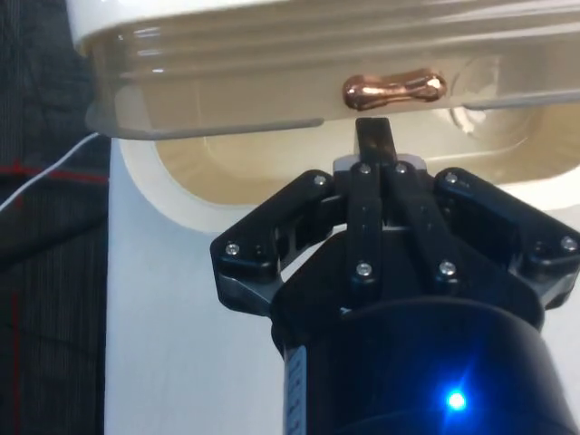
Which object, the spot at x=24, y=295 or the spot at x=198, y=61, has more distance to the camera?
the spot at x=24, y=295
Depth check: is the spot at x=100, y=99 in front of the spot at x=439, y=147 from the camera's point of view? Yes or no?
yes
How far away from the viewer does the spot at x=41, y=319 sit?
about 1.47 m
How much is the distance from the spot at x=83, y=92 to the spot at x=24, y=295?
about 0.56 m
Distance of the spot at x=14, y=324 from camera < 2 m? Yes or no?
yes
